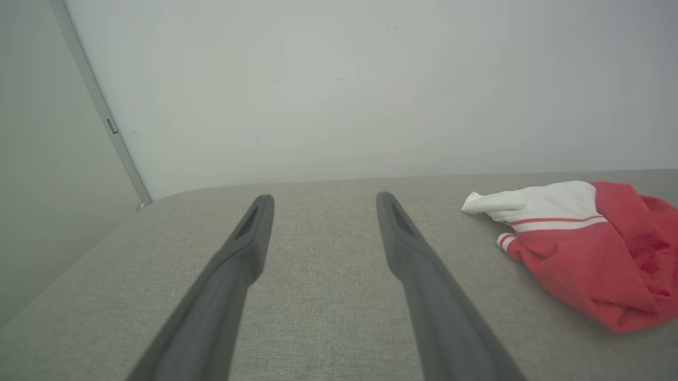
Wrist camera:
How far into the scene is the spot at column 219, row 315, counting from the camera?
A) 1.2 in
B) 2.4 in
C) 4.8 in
B
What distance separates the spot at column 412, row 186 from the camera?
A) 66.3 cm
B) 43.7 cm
B
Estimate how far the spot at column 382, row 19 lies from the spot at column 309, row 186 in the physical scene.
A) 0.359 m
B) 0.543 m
A
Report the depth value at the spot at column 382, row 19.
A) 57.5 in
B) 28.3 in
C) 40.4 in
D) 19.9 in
D
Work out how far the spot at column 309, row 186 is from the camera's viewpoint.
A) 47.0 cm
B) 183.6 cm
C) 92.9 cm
A
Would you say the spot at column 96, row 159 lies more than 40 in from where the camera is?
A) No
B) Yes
A
